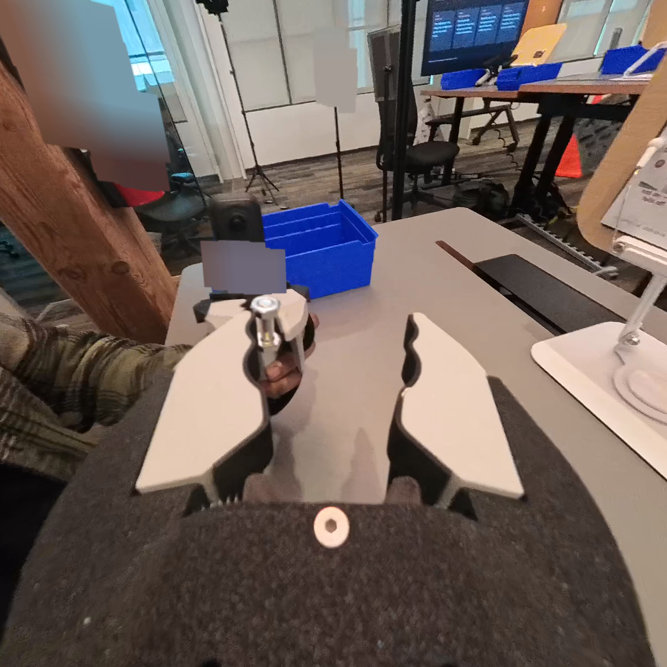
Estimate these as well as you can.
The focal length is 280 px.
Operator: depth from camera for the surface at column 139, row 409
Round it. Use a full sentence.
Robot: Seen from the camera, the surface at column 139, row 409 lies at a depth of 8 cm.
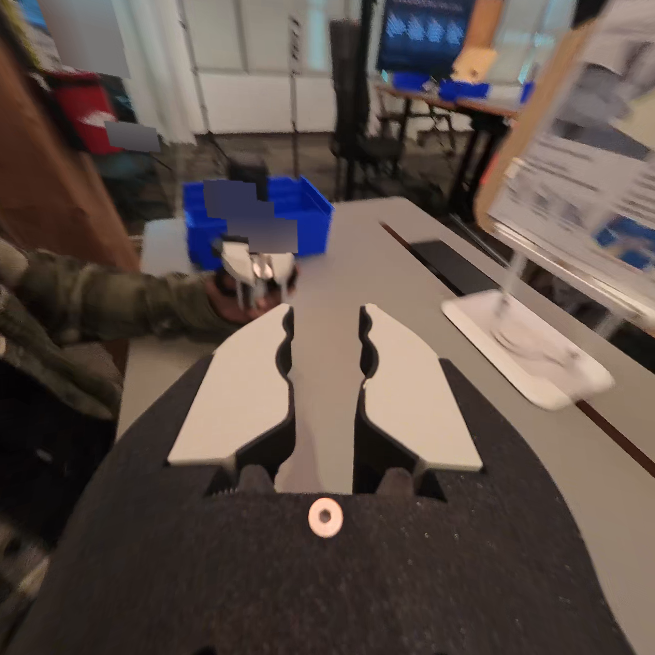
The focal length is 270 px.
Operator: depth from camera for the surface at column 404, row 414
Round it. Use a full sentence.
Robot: Seen from the camera, the surface at column 404, row 414 lies at a depth of 7 cm.
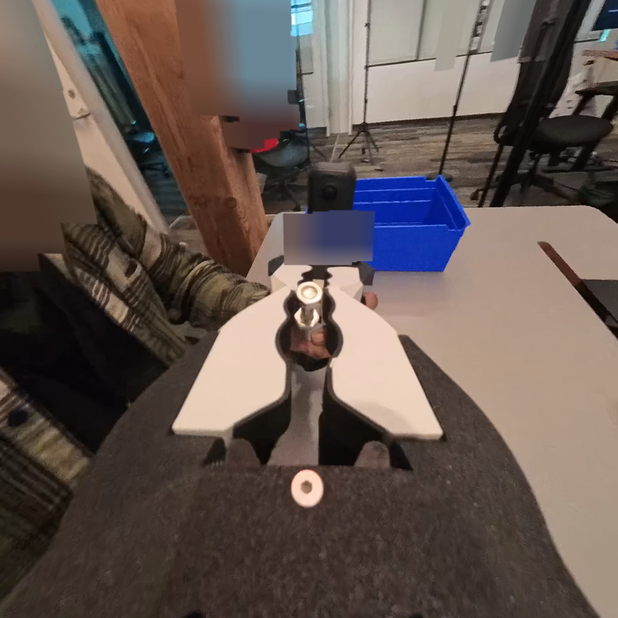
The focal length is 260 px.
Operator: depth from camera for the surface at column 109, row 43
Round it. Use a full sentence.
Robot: Seen from the camera, the surface at column 109, row 43 lies at a depth of 290 cm.
